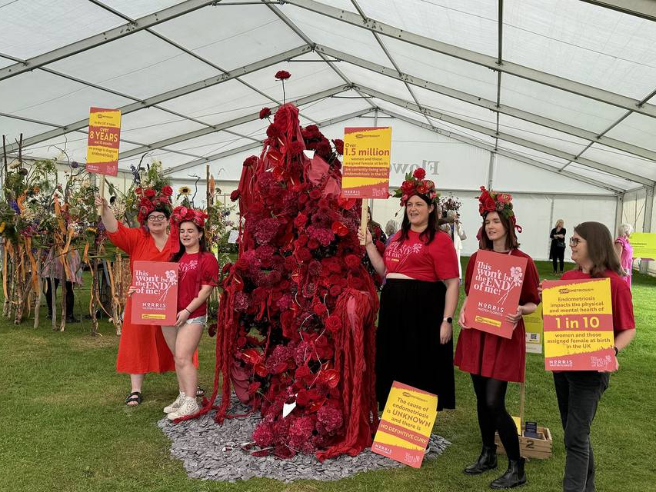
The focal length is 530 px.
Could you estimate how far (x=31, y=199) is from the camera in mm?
6562

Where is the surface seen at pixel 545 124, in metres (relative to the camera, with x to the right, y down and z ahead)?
(4.00, -2.23, 9.65)

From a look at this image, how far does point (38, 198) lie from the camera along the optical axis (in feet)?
22.8

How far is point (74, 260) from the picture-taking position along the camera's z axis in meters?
6.69

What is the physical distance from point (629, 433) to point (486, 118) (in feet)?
30.8

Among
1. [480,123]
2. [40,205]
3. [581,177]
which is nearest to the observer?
[40,205]

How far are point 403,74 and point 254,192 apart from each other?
810cm

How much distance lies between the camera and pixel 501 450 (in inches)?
131

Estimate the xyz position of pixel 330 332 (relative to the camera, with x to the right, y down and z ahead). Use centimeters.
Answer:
(1, 53, 321)

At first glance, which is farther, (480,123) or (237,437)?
(480,123)

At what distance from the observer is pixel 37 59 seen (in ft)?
29.3

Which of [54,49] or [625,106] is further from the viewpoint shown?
[54,49]

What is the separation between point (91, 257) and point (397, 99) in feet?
34.4

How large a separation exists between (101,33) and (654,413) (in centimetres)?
906

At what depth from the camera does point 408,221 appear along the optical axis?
3117mm

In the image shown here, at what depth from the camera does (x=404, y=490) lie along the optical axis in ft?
9.13

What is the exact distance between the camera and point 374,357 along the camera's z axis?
3.20 meters

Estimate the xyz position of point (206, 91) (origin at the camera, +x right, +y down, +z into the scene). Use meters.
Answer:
(-2.86, -3.65, 12.47)

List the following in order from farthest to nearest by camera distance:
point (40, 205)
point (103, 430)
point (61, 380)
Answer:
1. point (40, 205)
2. point (61, 380)
3. point (103, 430)

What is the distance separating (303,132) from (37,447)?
102 inches

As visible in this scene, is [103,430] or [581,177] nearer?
[103,430]

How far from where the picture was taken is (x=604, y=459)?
10.7 ft

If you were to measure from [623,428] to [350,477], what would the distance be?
2.20 meters
